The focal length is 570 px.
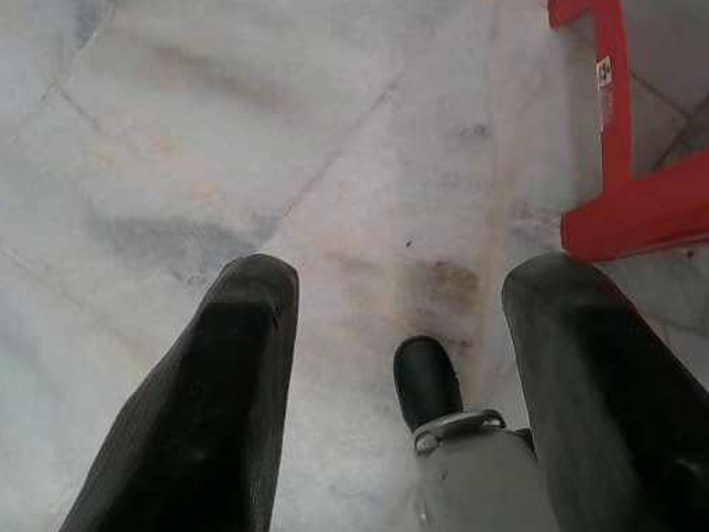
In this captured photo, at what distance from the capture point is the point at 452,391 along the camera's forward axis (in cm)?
60.9

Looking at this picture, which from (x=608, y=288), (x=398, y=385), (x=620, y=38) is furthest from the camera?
(x=398, y=385)

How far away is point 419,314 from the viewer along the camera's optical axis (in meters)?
0.665

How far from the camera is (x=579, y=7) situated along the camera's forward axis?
59.6cm

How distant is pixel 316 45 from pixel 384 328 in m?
0.349

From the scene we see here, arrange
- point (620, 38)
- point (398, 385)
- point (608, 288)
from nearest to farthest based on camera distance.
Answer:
1. point (608, 288)
2. point (620, 38)
3. point (398, 385)

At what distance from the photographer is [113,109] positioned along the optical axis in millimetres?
669

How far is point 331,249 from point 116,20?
1.253 ft

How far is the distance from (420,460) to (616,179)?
1.162ft

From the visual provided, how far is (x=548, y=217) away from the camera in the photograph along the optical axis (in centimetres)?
66.2

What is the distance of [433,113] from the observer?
663 mm

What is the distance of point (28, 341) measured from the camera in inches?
26.41

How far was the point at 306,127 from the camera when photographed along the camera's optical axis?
26.18 inches

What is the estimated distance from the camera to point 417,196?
664 mm

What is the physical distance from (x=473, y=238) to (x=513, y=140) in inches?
4.98

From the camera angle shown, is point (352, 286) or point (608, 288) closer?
point (608, 288)

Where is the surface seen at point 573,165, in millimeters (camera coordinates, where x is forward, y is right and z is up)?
(661, 262, 120)

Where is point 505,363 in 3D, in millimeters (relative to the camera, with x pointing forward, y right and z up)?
(667, 179, -116)

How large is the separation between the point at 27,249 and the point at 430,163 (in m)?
0.491

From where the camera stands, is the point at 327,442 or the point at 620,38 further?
the point at 327,442

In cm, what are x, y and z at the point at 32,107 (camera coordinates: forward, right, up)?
(67.2, -38.7, 19.1)

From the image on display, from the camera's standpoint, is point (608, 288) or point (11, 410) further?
point (11, 410)

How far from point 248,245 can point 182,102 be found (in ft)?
0.622
